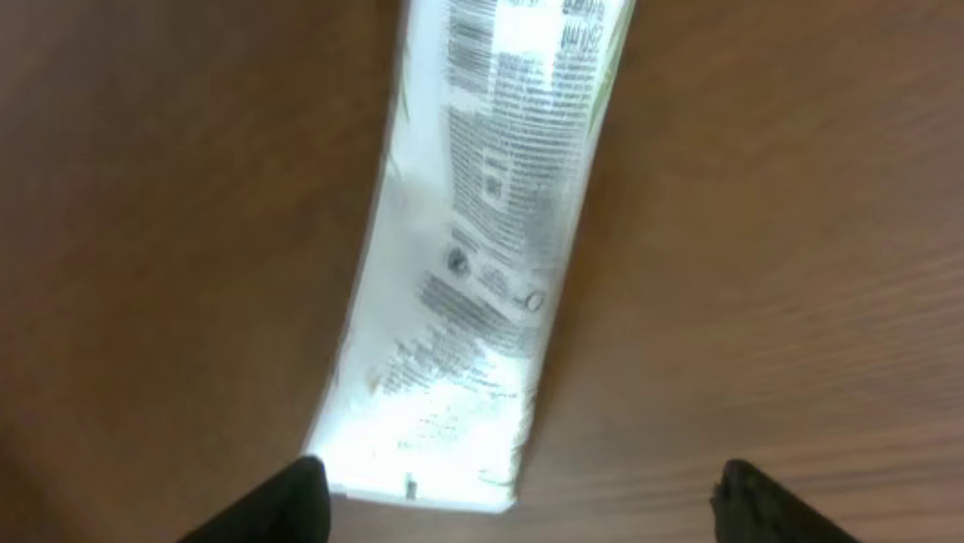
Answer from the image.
Q: camera to the white packet near 442,227 distance pls
Report lengths in centimetres. Answer in JSON.
A: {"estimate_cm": 18.3}
Q: Please say if the white packet near 442,227 is on the left or right of the tool. Answer in JSON.
A: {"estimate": "left"}
